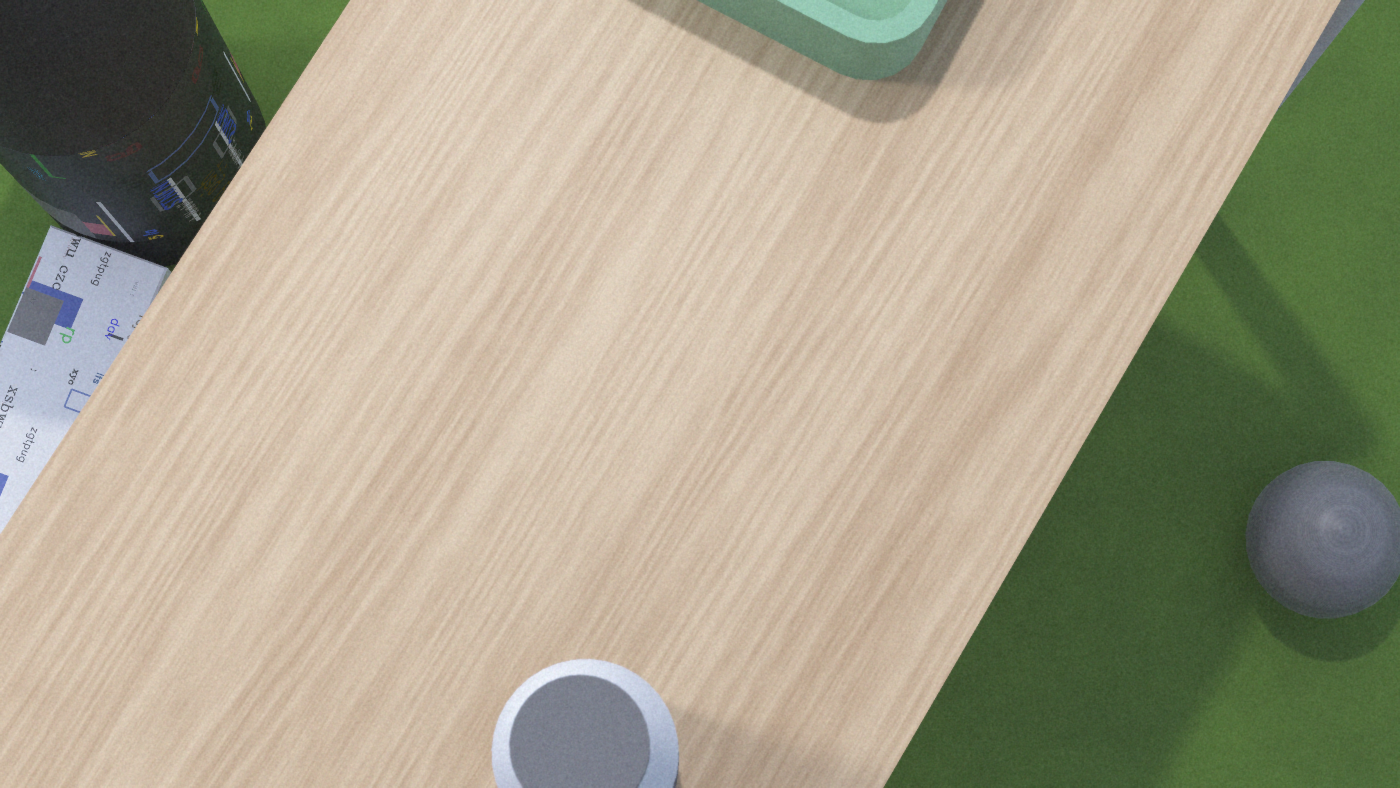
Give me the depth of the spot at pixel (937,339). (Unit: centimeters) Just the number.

69.5

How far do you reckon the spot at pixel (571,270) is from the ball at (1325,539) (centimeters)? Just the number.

34.1

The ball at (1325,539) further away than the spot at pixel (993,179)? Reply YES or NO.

YES

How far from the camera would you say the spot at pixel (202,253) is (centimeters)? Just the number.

69.7

